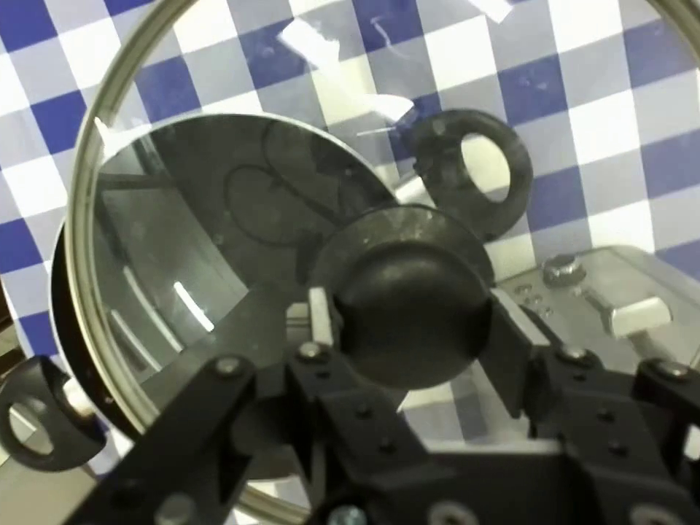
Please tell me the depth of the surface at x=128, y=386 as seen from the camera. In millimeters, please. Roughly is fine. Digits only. 225
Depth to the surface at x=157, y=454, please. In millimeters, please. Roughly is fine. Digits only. 90
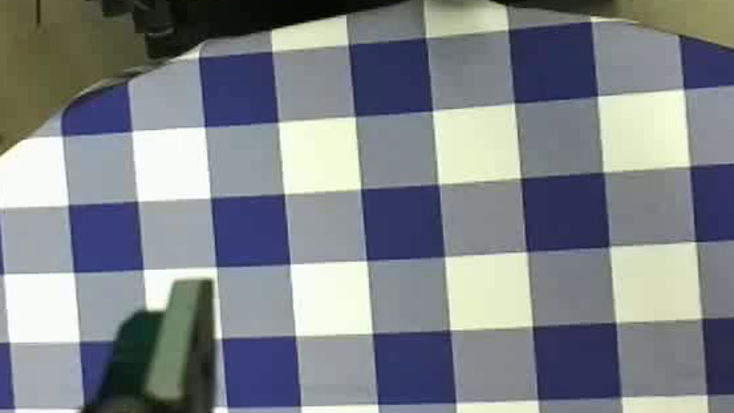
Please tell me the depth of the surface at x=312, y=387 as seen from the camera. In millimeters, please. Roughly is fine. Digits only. 553
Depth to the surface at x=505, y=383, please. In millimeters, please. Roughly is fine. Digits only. 541
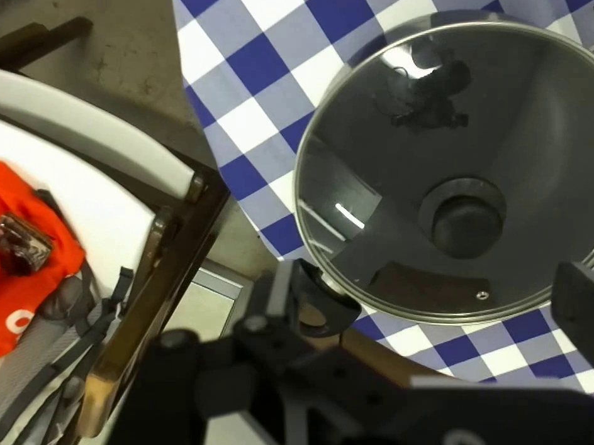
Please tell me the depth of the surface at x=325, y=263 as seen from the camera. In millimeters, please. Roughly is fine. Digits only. 407
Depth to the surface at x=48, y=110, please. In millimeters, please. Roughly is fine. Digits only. 855
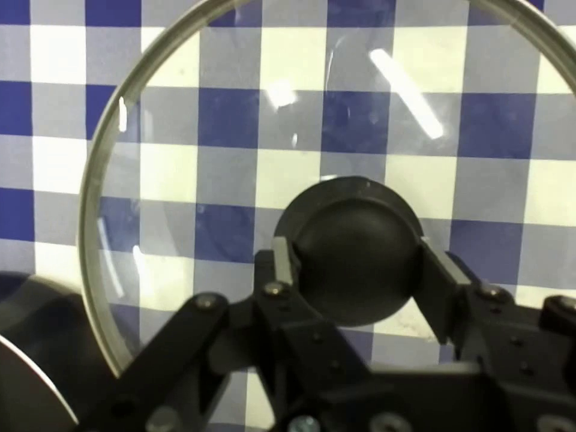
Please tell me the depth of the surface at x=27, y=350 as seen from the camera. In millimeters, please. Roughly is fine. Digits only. 231
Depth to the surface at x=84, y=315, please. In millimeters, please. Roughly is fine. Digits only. 294
